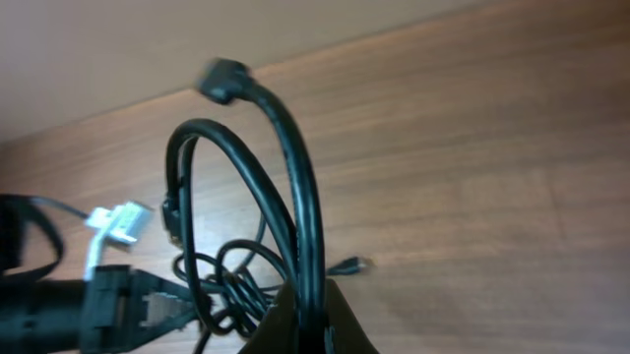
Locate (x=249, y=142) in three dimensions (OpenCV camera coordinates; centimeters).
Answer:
(-10.7, -5.9, 54.9)

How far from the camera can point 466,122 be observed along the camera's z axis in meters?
0.44

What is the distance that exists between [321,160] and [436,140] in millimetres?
168

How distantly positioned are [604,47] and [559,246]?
27.8 centimetres

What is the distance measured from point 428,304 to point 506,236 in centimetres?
12.2

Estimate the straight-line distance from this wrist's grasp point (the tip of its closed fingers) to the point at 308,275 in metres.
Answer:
0.03

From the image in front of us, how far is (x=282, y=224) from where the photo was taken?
0.08m

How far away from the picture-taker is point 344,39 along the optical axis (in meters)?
0.56

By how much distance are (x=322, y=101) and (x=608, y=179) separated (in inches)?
15.22

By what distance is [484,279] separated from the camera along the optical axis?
1.201 feet

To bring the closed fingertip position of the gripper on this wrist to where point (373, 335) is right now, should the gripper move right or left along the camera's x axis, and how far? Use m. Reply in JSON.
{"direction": "right", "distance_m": 0.074}

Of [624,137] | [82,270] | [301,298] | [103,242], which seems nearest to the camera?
[301,298]

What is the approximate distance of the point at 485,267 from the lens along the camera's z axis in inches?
14.57

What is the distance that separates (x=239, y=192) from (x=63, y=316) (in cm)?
29.4

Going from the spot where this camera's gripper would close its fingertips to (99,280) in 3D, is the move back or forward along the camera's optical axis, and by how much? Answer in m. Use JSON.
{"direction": "forward", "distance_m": 0.150}

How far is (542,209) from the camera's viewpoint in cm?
37.3

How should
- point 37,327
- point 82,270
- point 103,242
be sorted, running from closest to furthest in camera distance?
point 37,327 → point 103,242 → point 82,270

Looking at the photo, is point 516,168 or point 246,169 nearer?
point 246,169

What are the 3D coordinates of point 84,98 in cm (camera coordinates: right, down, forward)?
(-47.9, -16.4, 66.6)

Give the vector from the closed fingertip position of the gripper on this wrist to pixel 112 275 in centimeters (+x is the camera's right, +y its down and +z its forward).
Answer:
(-16.1, 4.6, 16.2)

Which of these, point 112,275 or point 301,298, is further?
point 112,275

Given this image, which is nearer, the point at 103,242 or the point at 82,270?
the point at 103,242

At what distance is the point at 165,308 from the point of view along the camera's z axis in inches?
11.30

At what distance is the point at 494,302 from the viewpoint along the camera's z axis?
13.98 inches

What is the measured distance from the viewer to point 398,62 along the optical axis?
0.51 metres

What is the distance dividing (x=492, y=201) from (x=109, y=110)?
759mm

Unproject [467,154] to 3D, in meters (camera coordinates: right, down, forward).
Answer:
(0.208, -0.029, 0.425)
